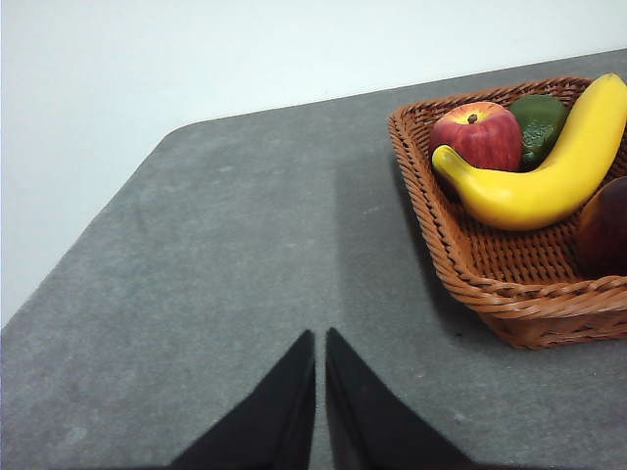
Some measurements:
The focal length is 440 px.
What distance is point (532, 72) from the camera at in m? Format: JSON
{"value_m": 0.647}
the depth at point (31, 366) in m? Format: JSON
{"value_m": 0.308}
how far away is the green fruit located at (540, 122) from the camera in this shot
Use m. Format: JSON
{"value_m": 0.355}
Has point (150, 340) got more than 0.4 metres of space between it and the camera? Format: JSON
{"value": false}
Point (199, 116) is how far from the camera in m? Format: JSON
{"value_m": 0.728}
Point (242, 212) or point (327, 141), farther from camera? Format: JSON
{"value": "point (327, 141)"}
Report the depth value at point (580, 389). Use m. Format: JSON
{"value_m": 0.224}
